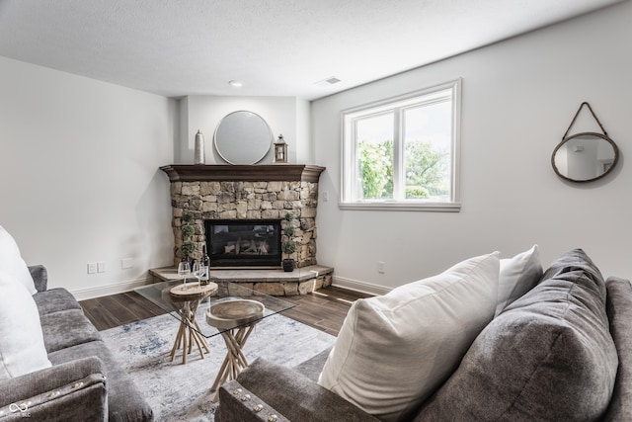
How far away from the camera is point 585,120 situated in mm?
2418

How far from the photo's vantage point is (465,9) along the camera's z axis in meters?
2.32

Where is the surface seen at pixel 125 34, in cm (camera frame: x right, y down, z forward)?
(-153, -142, 265)

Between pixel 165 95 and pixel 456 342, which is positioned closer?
pixel 456 342

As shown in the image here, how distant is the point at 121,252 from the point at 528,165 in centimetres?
432

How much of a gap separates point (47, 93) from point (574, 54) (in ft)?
15.6

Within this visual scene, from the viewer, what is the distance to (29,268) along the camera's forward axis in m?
2.46

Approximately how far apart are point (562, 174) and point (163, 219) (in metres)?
4.26

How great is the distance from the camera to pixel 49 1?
7.34 ft

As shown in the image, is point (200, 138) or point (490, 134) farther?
point (200, 138)

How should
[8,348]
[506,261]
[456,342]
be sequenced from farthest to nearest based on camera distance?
[506,261] → [8,348] → [456,342]

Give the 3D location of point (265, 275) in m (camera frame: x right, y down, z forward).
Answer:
(-0.58, 0.74, 3.78)

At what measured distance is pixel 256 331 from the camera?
2.75m

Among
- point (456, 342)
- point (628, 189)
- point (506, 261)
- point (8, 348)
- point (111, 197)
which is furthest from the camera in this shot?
point (111, 197)

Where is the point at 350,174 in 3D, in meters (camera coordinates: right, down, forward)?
(0.43, -0.46, 4.11)

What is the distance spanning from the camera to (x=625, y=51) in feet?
7.41

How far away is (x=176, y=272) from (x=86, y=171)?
1.49 meters

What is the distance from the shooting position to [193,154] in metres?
4.18

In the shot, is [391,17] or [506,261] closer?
[506,261]

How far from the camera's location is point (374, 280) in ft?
12.4

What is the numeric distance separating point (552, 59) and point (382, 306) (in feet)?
9.22

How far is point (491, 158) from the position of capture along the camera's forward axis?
2887mm

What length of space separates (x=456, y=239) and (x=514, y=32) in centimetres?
179
